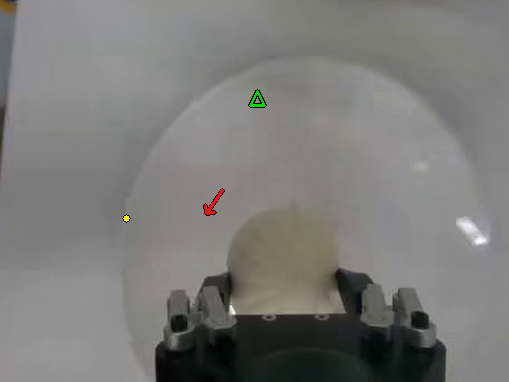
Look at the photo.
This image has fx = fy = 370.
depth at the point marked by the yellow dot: 25.4cm
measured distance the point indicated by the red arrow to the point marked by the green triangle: 9.4cm
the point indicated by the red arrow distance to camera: 28.0cm
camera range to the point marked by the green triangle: 27.3cm
